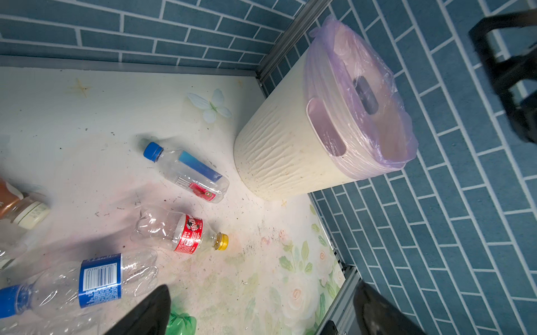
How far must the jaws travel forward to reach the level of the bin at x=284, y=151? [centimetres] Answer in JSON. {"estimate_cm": 27.6}
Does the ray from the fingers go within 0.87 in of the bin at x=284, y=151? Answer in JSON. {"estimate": false}
